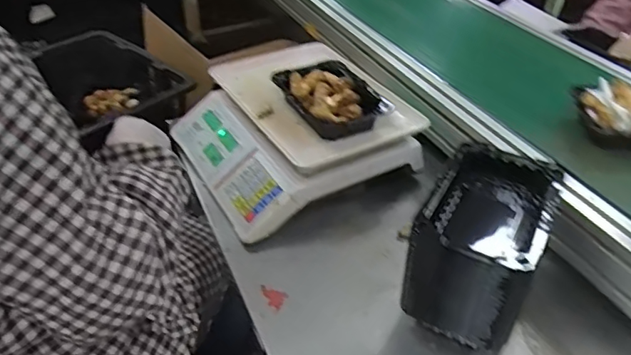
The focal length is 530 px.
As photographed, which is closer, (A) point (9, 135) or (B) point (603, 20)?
(A) point (9, 135)

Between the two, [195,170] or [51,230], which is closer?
[51,230]

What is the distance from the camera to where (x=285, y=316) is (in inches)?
26.59

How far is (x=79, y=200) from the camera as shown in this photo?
45.2 cm

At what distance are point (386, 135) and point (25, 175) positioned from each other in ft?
1.619

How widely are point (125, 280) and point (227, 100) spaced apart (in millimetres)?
481

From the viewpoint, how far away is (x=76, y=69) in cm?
105.4

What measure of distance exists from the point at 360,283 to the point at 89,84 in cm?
69.7

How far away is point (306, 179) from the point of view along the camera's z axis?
29.22 inches

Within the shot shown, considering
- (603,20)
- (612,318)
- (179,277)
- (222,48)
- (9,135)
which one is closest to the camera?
(9,135)

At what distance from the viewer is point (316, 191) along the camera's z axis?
2.482ft

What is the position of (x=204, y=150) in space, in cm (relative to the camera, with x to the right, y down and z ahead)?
(-18.0, -4.5, 87.5)

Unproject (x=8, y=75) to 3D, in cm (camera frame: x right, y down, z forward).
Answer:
(-24.4, -8.1, 43.2)

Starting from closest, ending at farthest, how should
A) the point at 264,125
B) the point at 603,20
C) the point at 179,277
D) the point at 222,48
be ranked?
1. the point at 179,277
2. the point at 264,125
3. the point at 603,20
4. the point at 222,48

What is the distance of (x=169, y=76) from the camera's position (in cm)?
111.3

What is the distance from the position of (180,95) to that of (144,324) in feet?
1.653

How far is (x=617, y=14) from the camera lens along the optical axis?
1.481 m

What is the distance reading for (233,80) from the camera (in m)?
0.913

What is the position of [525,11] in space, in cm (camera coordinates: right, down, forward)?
(76.6, -60.4, 191.2)

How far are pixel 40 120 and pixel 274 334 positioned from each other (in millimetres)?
367

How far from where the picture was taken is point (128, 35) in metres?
1.557

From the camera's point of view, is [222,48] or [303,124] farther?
[222,48]

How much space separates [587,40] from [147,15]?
1.113 m
